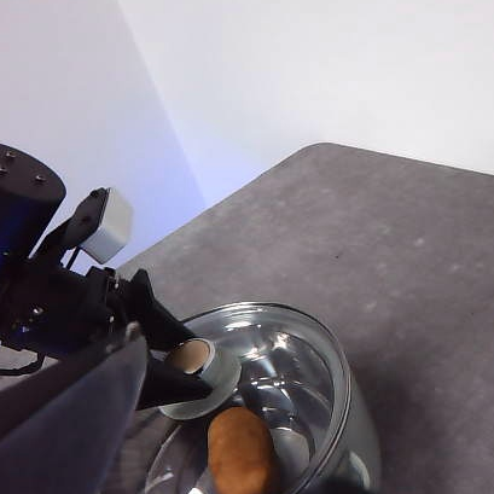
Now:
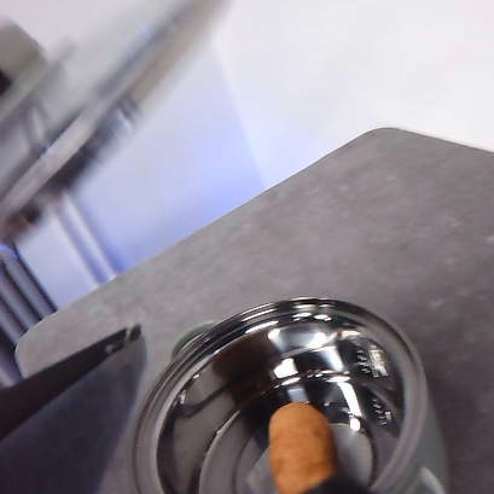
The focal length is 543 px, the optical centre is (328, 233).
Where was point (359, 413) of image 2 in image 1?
[295, 414]
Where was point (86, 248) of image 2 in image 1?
hidden
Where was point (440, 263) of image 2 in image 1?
[372, 268]
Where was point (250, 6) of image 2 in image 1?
[181, 33]
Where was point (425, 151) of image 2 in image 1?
[357, 164]
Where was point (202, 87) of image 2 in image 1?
[139, 114]
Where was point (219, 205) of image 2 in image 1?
[164, 230]
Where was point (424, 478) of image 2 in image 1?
[352, 462]
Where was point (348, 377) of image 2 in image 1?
[282, 382]
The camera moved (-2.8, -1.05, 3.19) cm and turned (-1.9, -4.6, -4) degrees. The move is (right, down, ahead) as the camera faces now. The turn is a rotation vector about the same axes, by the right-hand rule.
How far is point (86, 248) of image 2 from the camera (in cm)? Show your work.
Same point in image 1: hidden, so can't triangulate
Depth by eye ≈ 151.8 cm
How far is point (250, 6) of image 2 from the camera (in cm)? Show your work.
Same point in image 1: (181, 33)
Lens distortion: small
With the camera's turn undone = (181, 33) rotated by (1.9, 4.6, 4) degrees = (240, 8)
Parallax in x = 240 - 250 = -10 px
Pixels from centre = 240 - 328 = -88 px
Depth = (focal length × move right - pixels from centre × move ahead) / parallax = (543 × (-2.8) - (-88) × 3.19) / (-10) = (-1520.4 - (-280.72)) / (-10) = -1239.68 / (-10) = 124.0 cm
